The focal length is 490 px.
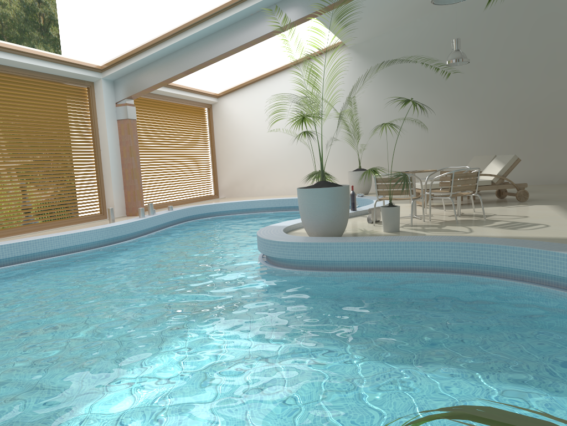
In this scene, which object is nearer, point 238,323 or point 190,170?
point 238,323

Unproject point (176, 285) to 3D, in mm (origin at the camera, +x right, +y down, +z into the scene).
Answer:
(-1135, 775, 5228)

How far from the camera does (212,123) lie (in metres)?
15.7

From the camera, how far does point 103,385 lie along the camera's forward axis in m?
2.85

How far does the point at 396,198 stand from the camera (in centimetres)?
707

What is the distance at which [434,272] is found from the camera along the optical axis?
5058 millimetres

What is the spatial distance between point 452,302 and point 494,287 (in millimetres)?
620

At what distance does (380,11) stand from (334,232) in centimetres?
786

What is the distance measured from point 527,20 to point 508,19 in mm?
455

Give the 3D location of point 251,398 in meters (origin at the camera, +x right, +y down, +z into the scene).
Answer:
(-0.17, 0.97, 2.58)

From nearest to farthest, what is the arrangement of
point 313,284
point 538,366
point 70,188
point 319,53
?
point 538,366
point 313,284
point 70,188
point 319,53

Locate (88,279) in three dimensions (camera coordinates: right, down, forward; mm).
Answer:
(-2326, 791, 5869)

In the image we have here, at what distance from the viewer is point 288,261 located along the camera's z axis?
18.9 ft

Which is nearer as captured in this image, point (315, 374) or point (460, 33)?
point (315, 374)

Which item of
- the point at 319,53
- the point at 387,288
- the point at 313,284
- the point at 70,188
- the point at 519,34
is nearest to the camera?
the point at 387,288

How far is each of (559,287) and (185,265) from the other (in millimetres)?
4179

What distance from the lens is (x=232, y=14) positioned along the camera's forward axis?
9.44m

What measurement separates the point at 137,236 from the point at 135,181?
2.13 metres

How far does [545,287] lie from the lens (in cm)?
425

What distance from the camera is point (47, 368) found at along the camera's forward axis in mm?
3172

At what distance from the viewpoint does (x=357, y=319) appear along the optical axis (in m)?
3.74

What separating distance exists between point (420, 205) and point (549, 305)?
5762 mm

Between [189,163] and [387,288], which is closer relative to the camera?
[387,288]
